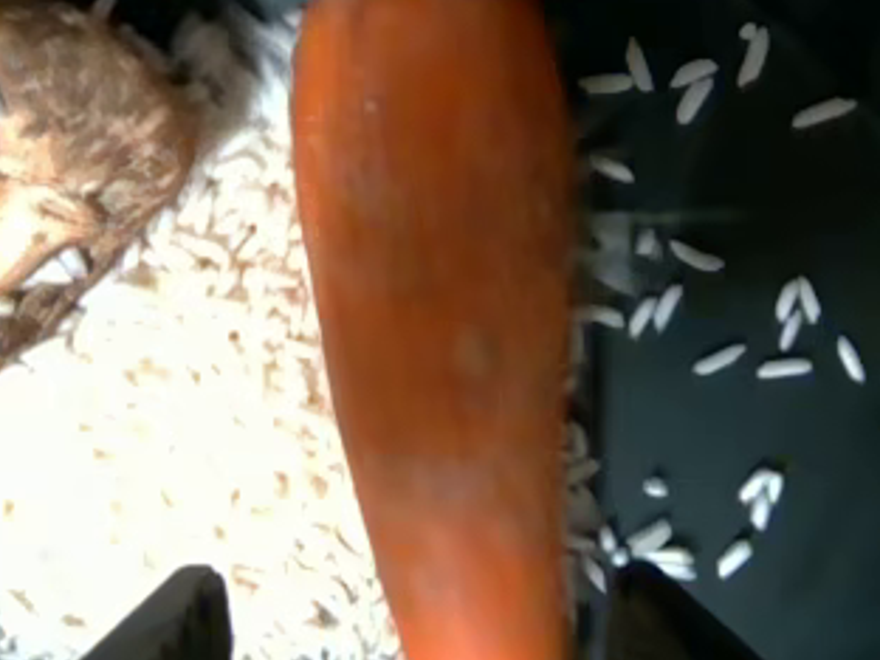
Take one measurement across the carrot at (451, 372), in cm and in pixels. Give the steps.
True size ≈ 2.5 cm
Edges: (328, 372), (562, 372)
Size in pixels = 562 - 328 = 234 px
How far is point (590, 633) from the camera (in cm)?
13.9
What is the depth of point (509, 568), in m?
0.106
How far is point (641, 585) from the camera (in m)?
0.088
